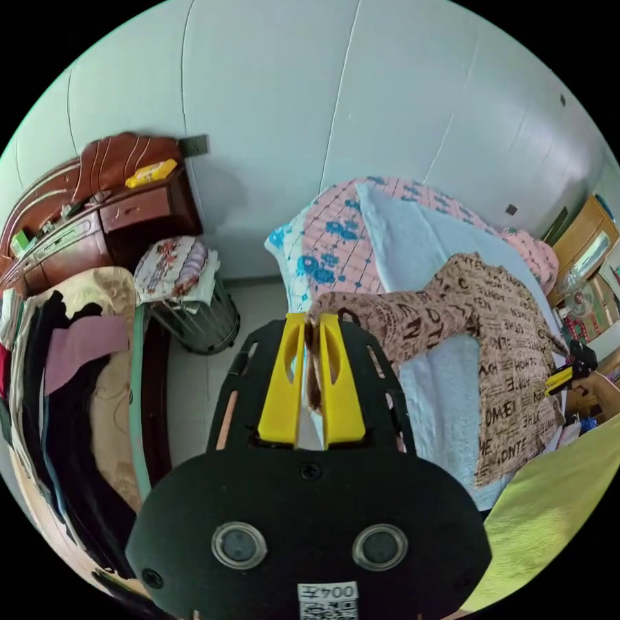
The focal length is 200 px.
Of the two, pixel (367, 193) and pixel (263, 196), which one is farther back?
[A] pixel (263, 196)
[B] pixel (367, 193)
[A] pixel (263, 196)
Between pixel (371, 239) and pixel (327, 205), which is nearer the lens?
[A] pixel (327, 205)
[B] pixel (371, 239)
[B] pixel (371, 239)
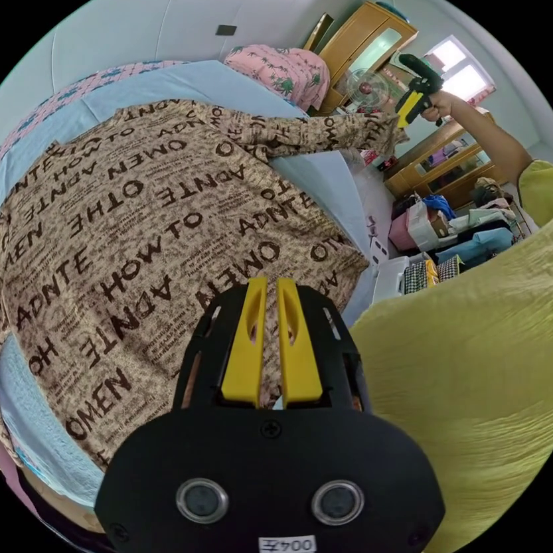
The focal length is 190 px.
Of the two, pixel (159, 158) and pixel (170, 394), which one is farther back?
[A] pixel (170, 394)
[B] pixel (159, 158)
[B] pixel (159, 158)
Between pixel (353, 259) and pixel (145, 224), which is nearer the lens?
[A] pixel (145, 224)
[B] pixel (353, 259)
[A] pixel (145, 224)
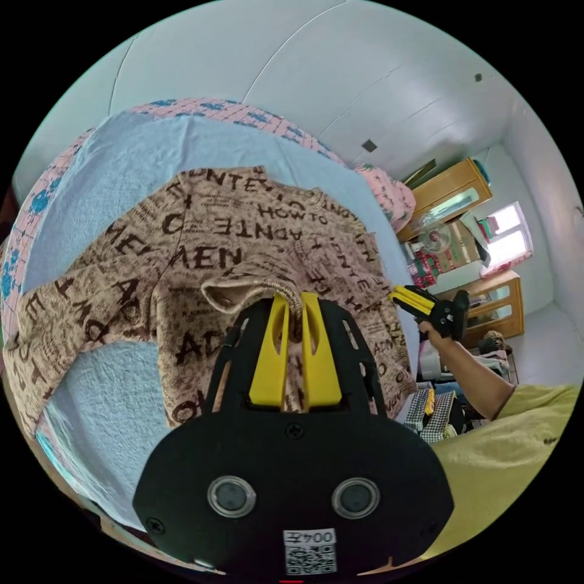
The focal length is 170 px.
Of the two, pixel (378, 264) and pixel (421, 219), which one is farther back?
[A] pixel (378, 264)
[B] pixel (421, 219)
[B] pixel (421, 219)
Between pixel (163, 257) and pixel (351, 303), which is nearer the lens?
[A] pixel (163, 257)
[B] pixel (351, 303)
[A] pixel (163, 257)
